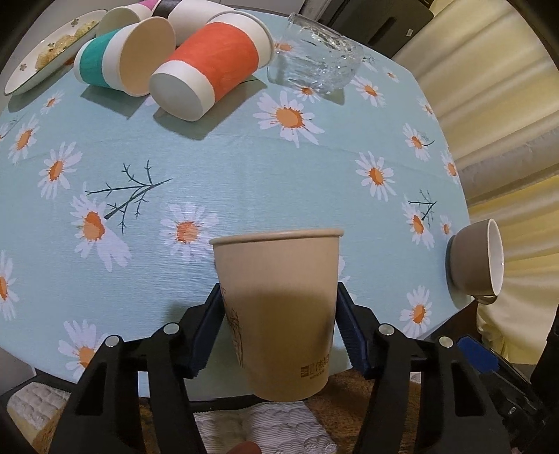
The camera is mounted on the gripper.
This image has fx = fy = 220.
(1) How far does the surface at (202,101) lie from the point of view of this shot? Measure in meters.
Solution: 0.119 meters.
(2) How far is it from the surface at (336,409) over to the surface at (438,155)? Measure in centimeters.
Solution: 46.9 centimeters.
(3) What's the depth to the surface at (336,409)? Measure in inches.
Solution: 10.9 inches.
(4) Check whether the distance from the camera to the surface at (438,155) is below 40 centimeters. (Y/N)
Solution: Y.
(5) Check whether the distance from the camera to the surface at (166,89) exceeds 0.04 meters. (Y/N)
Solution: Y.
